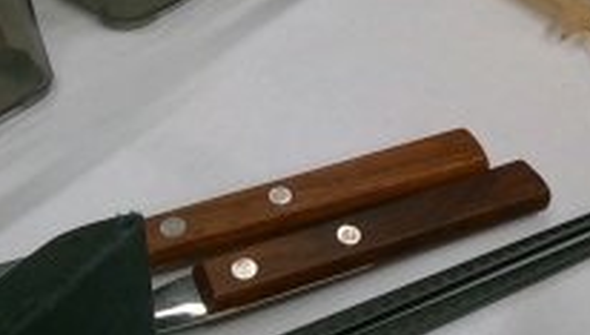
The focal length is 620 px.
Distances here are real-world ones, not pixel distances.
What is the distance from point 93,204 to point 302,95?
7.2 cm

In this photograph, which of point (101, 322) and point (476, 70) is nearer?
point (101, 322)

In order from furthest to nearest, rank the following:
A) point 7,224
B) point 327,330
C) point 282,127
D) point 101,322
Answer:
point 282,127 > point 7,224 > point 327,330 > point 101,322

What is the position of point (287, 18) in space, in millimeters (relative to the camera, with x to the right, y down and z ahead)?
(-2, -54, 233)

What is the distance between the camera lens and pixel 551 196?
177 millimetres

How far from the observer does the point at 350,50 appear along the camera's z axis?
0.222 metres

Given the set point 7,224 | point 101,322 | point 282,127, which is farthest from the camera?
point 282,127

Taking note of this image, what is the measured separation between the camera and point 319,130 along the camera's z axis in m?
0.193

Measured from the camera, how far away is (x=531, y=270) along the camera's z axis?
15.6 centimetres

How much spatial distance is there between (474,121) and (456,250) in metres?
0.055

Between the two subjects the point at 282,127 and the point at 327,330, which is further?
the point at 282,127

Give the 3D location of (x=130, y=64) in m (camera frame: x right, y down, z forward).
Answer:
(-0.051, -0.033, 0.210)

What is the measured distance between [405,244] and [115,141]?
0.087 m

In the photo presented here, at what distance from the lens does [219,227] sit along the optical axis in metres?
0.154

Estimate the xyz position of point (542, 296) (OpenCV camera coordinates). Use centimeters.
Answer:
(6.4, 3.3, 15.3)

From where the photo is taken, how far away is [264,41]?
22.2 cm

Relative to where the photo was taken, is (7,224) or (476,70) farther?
(476,70)

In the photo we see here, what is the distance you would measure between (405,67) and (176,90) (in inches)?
3.04

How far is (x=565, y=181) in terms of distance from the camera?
0.597 feet

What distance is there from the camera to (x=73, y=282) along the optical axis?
7.2 cm

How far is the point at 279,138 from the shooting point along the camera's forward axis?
190mm

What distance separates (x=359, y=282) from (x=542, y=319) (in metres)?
0.047
